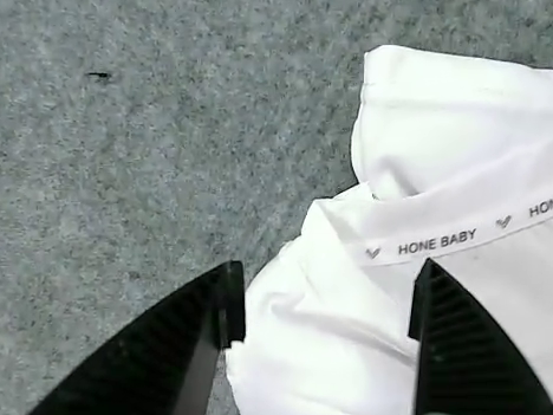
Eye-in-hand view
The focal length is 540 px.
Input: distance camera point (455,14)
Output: Around 19.6 cm.
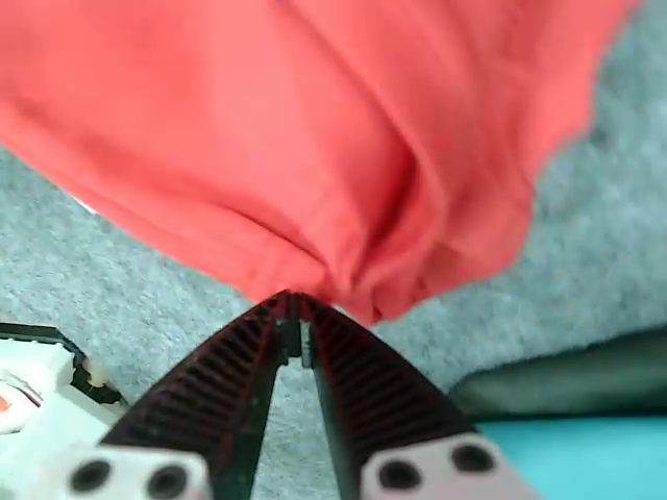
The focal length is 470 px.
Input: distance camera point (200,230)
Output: Around 15.5 cm.
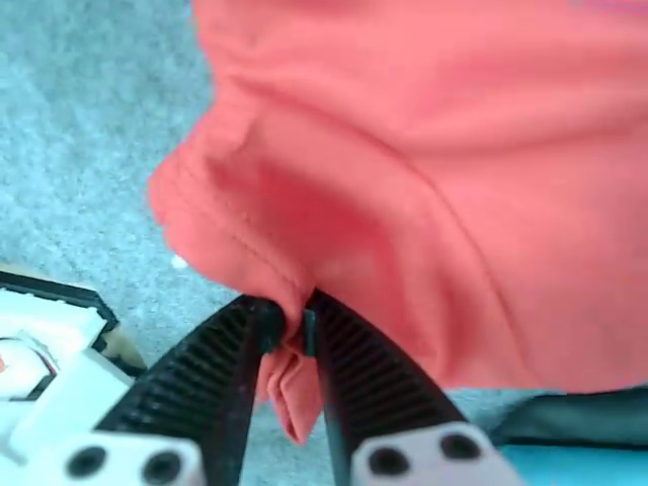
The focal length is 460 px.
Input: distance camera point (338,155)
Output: Around 13.8 cm.
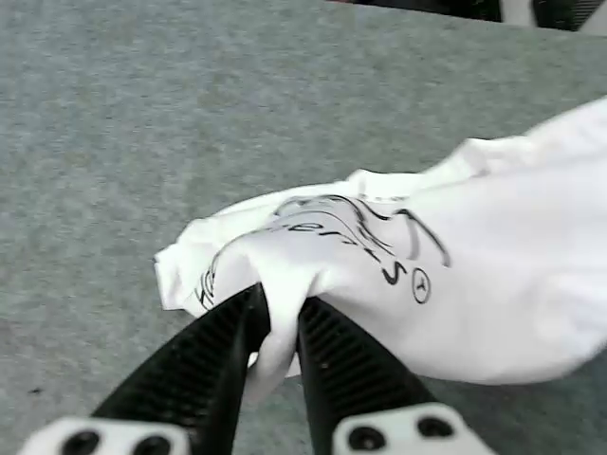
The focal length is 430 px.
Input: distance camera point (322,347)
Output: Around 10.2 cm.
